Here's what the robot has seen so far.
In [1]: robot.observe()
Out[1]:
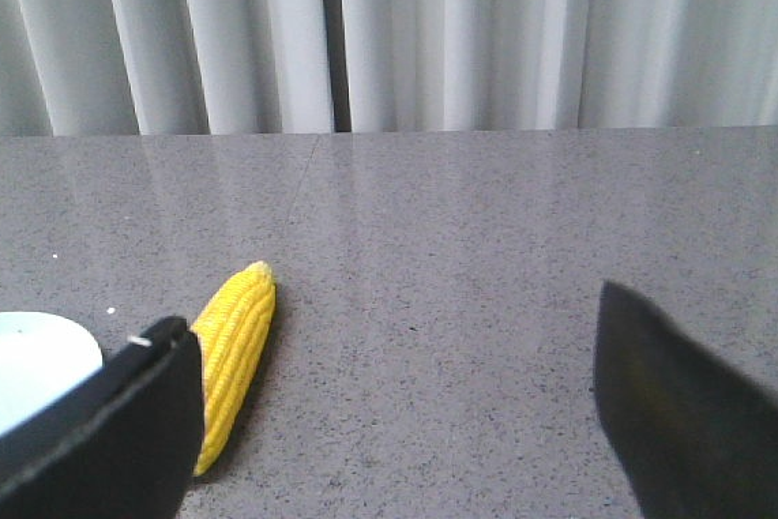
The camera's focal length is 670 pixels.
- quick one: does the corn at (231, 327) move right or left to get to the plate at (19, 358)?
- Left
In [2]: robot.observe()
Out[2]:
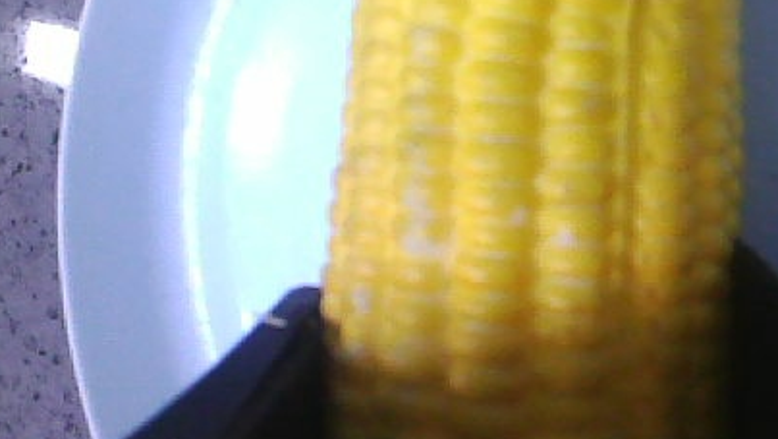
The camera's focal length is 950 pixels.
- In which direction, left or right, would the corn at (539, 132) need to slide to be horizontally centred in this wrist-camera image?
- Left
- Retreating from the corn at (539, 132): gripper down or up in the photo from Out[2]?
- Down
